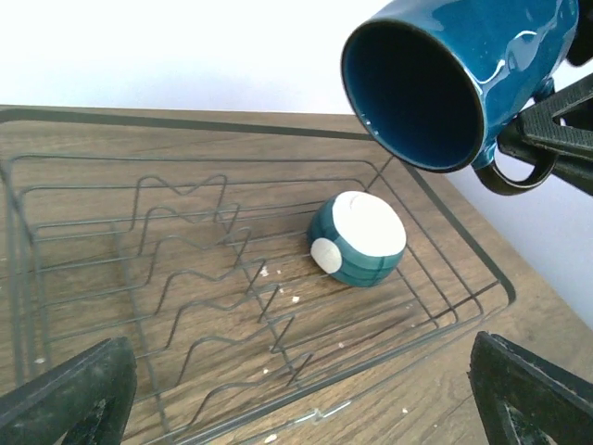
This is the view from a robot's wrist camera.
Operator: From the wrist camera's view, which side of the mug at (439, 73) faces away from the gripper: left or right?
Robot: right
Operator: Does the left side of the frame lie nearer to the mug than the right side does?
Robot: no
